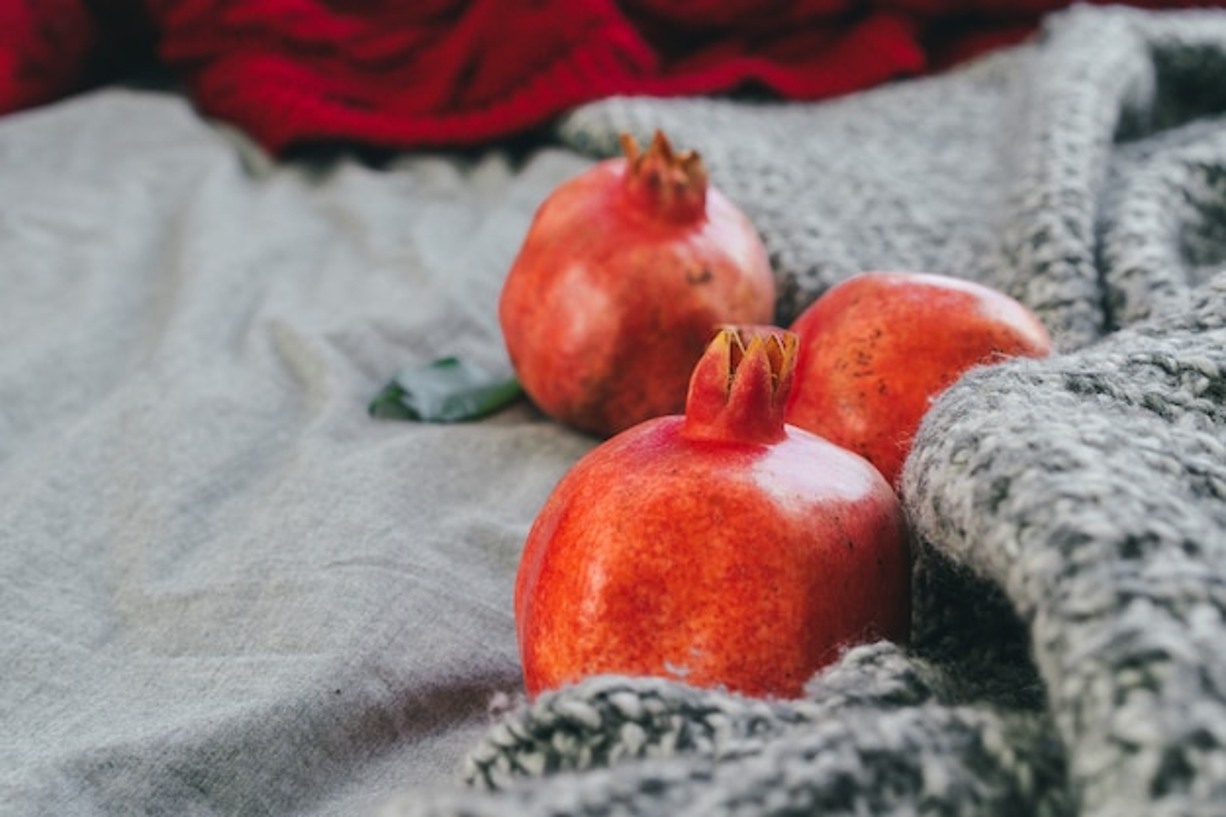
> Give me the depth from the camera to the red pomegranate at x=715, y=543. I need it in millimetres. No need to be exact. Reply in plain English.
The red pomegranate at x=715, y=543 is at a depth of 362 millimeters.
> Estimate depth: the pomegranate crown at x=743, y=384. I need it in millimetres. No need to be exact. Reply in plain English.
Looking through the camera, the pomegranate crown at x=743, y=384 is about 383 millimeters away.
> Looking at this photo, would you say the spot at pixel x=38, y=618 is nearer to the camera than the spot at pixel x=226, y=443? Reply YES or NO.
YES
